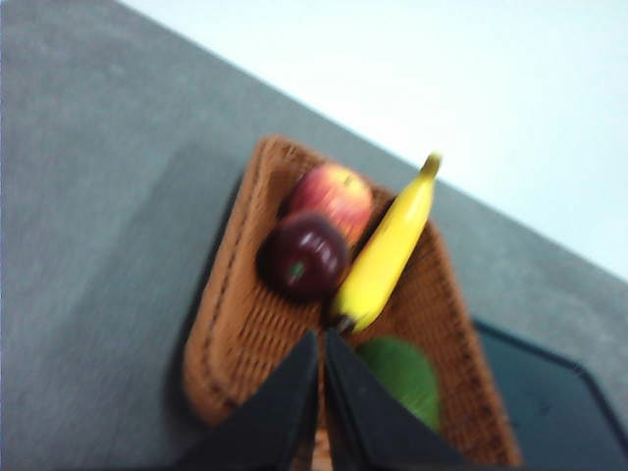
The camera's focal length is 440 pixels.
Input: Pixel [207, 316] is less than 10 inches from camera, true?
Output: yes
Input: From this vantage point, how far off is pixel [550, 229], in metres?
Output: Maybe 0.869 metres.
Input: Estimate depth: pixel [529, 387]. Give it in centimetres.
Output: 43.5 centimetres.
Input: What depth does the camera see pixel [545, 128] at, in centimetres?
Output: Approximately 74.8 centimetres.
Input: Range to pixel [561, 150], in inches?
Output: Roughly 30.5 inches.
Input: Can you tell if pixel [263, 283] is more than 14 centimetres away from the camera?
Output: yes
